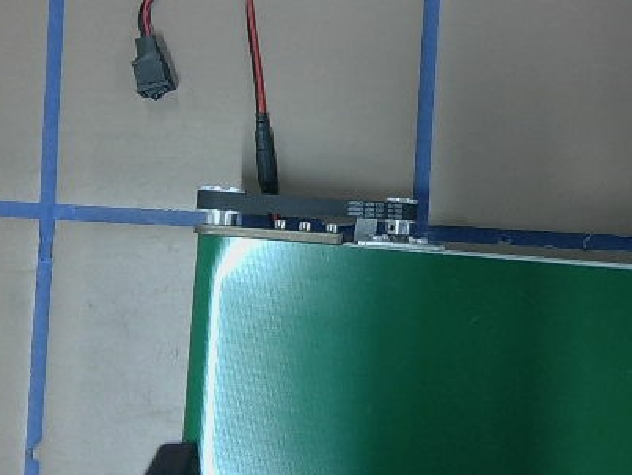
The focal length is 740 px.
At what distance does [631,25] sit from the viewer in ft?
1.450

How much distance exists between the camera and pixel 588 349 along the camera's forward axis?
0.379 meters

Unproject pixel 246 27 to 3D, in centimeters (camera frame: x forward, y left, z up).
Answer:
(46.4, 4.4, 13.3)

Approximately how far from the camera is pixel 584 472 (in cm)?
38.5

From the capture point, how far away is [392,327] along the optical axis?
0.387 m

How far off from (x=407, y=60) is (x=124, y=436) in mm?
304

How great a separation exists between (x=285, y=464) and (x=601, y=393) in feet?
0.558

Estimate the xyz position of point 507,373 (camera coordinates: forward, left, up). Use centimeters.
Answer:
(38.4, -10.0, -7.1)

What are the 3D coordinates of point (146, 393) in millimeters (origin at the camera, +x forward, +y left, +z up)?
(493, 109, -101)

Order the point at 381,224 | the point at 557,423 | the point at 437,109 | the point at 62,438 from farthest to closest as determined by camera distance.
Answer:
the point at 62,438 → the point at 437,109 → the point at 381,224 → the point at 557,423

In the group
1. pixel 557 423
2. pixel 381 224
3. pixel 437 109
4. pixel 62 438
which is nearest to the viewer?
pixel 557 423

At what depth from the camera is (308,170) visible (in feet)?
1.540

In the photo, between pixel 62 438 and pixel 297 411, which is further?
pixel 62 438

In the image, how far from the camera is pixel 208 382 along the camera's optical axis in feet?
1.304

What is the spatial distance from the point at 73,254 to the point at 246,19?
188 mm

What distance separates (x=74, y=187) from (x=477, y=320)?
271mm

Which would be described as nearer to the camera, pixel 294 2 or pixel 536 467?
pixel 536 467

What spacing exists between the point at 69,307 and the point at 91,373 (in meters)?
0.045

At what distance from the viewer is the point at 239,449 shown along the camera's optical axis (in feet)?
1.307

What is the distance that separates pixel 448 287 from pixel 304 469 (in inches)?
4.83

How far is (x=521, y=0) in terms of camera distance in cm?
44.6

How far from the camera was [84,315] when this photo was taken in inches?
19.37

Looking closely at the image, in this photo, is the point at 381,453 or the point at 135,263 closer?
the point at 381,453
